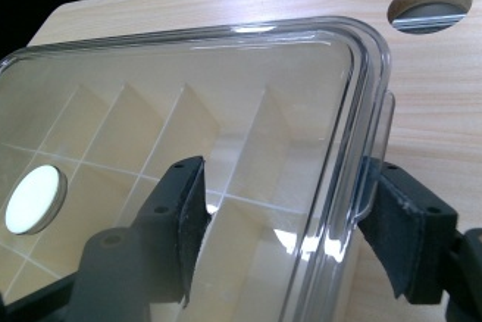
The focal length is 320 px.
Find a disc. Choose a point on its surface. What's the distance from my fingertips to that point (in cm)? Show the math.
Where the fingertips would meet: pixel (278, 180), depth ≈ 11.2 cm
Disc: pixel (34, 200), depth ≈ 14.9 cm
Ahead = object depth − fingertip depth = 14.9 − 11.2 = 3.7 cm
Right of the fingertips ≈ -11.2 cm
Down from the fingertips ≈ 1.2 cm
Distance = √(ahead² + right² + down²) = √(3.7² + (-11.2)² + 1.2²) = 11.9 cm
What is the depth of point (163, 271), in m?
0.074
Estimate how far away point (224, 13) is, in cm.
30.2
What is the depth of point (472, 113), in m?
0.168
